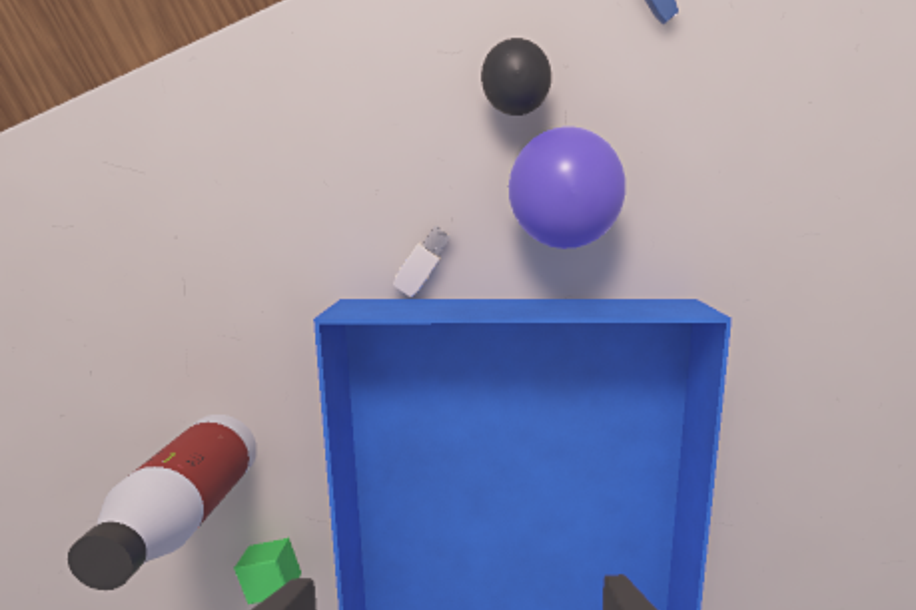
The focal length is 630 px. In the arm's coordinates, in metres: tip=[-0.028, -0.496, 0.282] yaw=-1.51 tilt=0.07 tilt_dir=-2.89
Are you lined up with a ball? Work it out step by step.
Ball: at (567, 188)
Going straight down, the gripper lands at: (481, 324)
Offset right in the picture ≈ 0.047 m
Offset up in the picture ≈ 0.084 m
Picture right, in the arm's axes = (cos(yaw), sin(yaw)) = (cos(-1.51), sin(-1.51)) = (0.061, -0.998)
Picture up, in the arm's axes = (-sin(yaw), cos(yaw)) = (0.998, 0.061)
Move = offset right × picture right + offset up × picture up = 0.047 × (0.061, -0.998) + 0.084 × (0.998, 0.061) = (0.087, -0.042) m
Goal = tip + move = (-0.028, -0.496) + (0.087, -0.042) = (0.059, -0.538) m
Distance to move = √(0.087² + (-0.042)²) = 0.097 m
Lined up (within 0.02 m)? 0.097 ≥ 0.02, so no
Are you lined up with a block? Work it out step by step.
Block: at (266, 569)
Going straight down, the gripper lands at: (481, 324)
Offset right in the picture ≈ -0.150 m
Offset up in the picture ≈ -0.162 m
Picture right, in the arm's axes = (cos(yaw), sin(yaw)) = (cos(-1.51), sin(-1.51)) = (0.061, -0.998)
Picture up, in the arm's axes = (-sin(yaw), cos(yaw)) = (0.998, 0.061)
Move = offset right × picture right + offset up × picture up = -0.150 × (0.061, -0.998) + (-0.162) × (0.998, 0.061) = (-0.171, 0.140) m
Goal = tip + move = (-0.028, -0.496) + (-0.171, 0.140) = (-0.199, -0.356) m
Distance to move = √((-0.171)² + 0.140²) = 0.221 m
Lined up (within 0.02 m)? 0.221 ≥ 0.02, so no
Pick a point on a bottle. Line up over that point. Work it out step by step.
Bottle: at (162, 501)
Going straight down, the gripper lands at: (481, 324)
Offset right in the picture ≈ -0.167 m
Offset up in the picture ≈ -0.070 m
Picture right, in the arm's axes = (cos(yaw), sin(yaw)) = (cos(-1.51), sin(-1.51)) = (0.061, -0.998)
Picture up, in the arm's axes = (-sin(yaw), cos(yaw)) = (0.998, 0.061)
Move = offset right × picture right + offset up × picture up = -0.167 × (0.061, -0.998) + (-0.070) × (0.998, 0.061) = (-0.080, 0.162) m
Goal = tip + move = (-0.028, -0.496) + (-0.080, 0.162) = (-0.108, -0.334) m
Distance to move = √((-0.080)² + 0.162²) = 0.181 m
Lined up before moving (within 0.02 m)? 0.181 ≥ 0.02, so no
